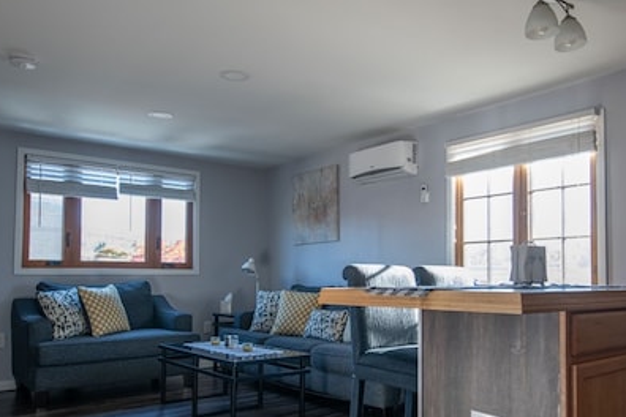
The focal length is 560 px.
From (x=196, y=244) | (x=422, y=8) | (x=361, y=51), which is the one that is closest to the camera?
(x=422, y=8)

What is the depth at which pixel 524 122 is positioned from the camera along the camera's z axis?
3776 millimetres

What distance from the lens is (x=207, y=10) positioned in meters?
2.68

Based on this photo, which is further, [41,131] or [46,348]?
[41,131]

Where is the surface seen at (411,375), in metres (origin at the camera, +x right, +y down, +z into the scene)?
(0.39, 0.66, 2.15)

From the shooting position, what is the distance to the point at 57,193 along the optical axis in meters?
5.13

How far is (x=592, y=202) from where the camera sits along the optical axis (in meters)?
3.43

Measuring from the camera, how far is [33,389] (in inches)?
157

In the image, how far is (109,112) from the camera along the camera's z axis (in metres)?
4.37

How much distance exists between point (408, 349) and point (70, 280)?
12.4 feet

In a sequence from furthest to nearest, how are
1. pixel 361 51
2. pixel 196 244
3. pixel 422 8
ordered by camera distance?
pixel 196 244, pixel 361 51, pixel 422 8

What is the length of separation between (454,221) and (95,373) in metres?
2.92

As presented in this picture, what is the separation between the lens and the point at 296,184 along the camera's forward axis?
235 inches

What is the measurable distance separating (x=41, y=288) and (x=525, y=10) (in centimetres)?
419

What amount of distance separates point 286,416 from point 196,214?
280cm

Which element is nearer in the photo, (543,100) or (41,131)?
(543,100)

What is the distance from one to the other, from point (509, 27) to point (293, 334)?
9.54 feet

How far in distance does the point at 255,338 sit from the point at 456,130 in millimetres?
2330

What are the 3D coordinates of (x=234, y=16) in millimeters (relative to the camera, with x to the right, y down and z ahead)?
(-359, -895, 2739)

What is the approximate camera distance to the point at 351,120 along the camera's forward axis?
4492 mm

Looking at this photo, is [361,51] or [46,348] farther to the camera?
[46,348]

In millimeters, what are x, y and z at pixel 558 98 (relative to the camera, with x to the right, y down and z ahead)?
(1596, -710, 3577)

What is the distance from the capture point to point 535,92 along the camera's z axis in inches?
144
